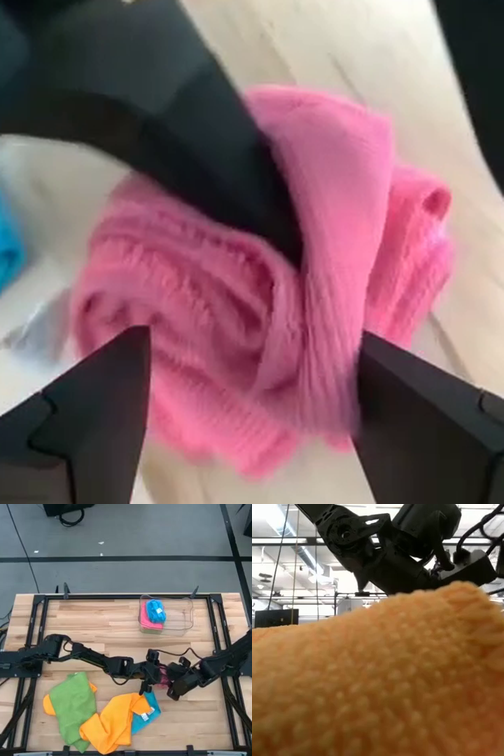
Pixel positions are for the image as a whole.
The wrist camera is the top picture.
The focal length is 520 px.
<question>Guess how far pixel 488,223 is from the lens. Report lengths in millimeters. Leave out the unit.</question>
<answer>156</answer>
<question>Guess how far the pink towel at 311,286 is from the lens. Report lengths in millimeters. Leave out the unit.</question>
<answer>104</answer>
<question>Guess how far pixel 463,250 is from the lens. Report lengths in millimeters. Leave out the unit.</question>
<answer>154</answer>
